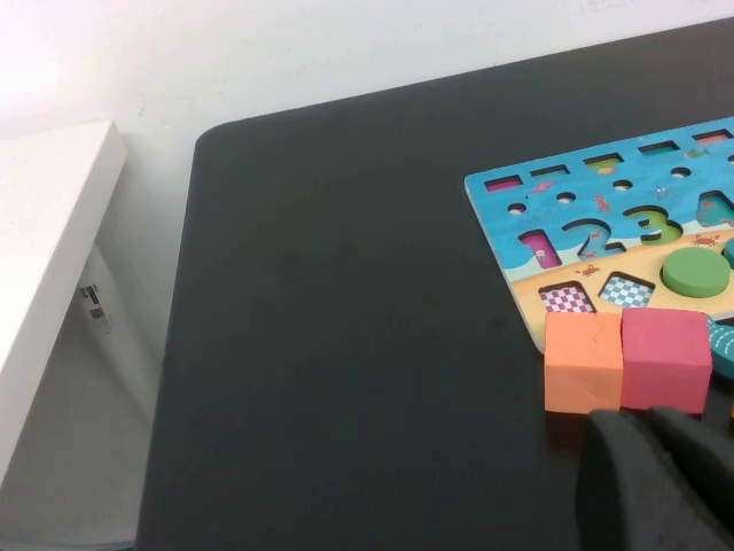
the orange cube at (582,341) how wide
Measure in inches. 1.3 inches, roughly.
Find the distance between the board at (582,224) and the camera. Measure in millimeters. I'd estimate 433 millimeters.
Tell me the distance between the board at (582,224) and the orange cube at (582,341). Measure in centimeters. It comes to 13.0 centimeters.
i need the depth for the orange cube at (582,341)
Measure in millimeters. I'd estimate 324 millimeters.
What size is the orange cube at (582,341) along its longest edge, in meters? Estimated 0.046 meters.
